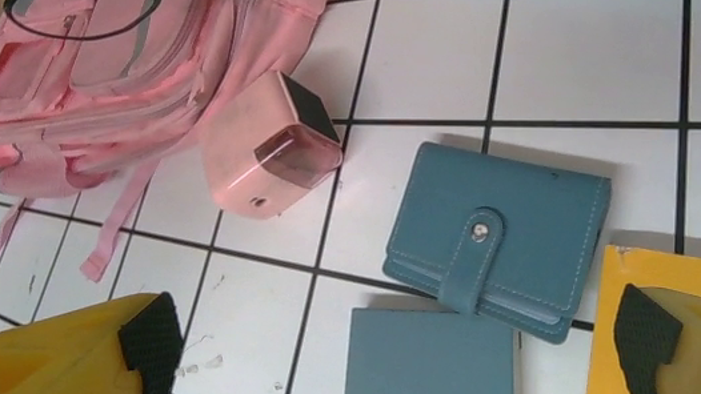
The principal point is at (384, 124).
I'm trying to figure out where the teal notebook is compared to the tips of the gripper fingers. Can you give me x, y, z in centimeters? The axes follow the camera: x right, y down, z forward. (2.1, 9.0, 16.7)
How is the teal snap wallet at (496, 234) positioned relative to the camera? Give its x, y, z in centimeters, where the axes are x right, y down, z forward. (5.5, 5.5, 26.1)
